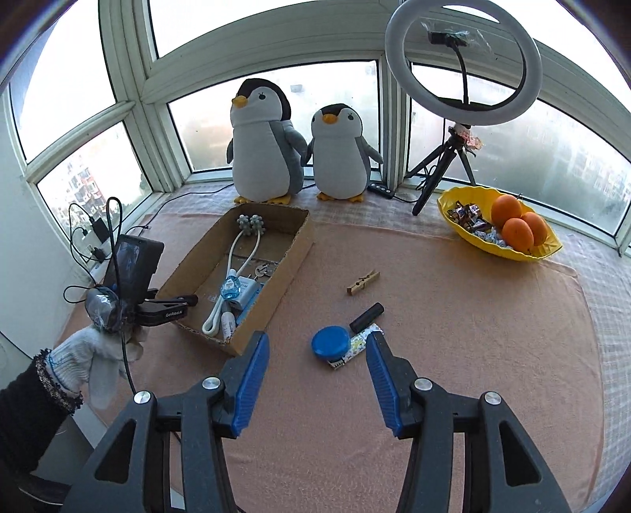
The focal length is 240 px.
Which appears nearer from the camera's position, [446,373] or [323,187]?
[446,373]

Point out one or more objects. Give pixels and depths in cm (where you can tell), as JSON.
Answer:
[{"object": "window", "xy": [335, 85]}, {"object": "small black tripod", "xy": [441, 169], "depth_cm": 40.1}, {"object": "ring light", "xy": [398, 43]}, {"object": "yellow bowl", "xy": [453, 197], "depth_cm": 44.1}]

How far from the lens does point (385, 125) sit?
1.428 feet

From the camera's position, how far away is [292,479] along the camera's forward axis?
7.92 inches

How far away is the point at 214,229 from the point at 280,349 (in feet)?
0.82

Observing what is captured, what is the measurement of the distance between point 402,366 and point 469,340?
0.895 feet

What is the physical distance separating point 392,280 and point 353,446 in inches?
9.72

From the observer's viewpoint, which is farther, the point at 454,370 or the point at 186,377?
the point at 186,377

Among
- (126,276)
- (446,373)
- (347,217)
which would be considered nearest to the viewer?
(126,276)

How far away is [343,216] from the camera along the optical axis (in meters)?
0.49

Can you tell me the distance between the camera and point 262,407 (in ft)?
0.86

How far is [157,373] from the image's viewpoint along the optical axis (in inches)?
11.66

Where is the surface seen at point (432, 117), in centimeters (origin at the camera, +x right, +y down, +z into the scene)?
(25.4, -34.7, 41.3)

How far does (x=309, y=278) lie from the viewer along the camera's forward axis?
0.39 meters

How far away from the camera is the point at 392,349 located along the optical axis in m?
0.30

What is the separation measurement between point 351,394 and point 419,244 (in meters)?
0.29

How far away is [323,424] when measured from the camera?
0.24 m

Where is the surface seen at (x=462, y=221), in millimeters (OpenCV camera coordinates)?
(279, -102, 403)
